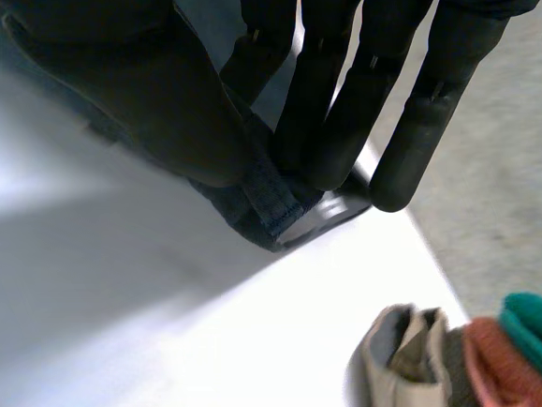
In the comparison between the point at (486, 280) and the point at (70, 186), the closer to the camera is the point at (70, 186).
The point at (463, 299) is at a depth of 630 millimeters.
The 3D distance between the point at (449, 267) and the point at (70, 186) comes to 614 millimeters.
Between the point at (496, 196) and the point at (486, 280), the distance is 144 millimeters.
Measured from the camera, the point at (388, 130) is 641 millimeters away.
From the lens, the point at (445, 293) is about 593 millimeters away.
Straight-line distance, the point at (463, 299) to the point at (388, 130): 320 millimeters.
